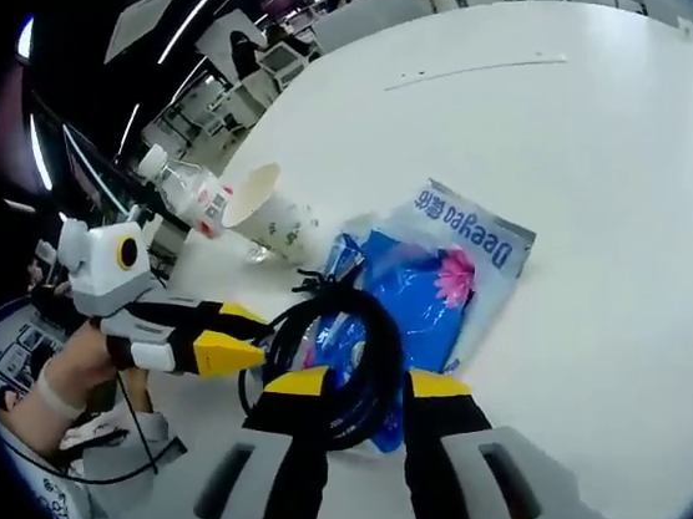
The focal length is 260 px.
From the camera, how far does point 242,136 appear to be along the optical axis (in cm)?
368.3

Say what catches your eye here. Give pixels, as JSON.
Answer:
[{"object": "white table", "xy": [603, 140]}]

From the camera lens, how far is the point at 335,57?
0.669 meters

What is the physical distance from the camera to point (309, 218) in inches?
8.97

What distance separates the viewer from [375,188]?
246mm

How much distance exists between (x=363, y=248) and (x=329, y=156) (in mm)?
199

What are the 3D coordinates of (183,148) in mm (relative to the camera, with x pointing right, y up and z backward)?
(-3284, 2173, -4178)

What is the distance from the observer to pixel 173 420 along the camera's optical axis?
26.0 centimetres

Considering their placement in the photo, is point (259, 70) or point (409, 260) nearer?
point (409, 260)

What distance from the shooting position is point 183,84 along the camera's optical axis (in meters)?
3.486

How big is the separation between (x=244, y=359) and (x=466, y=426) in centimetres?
13.2

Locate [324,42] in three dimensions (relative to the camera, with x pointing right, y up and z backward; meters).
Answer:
(-0.107, 0.865, -0.786)

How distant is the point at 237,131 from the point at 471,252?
4.742 m

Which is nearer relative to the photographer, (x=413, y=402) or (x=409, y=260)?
(x=413, y=402)

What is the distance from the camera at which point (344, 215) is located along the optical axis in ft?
0.823

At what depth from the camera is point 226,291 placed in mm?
308

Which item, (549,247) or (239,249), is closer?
(549,247)

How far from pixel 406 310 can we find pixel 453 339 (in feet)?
0.105
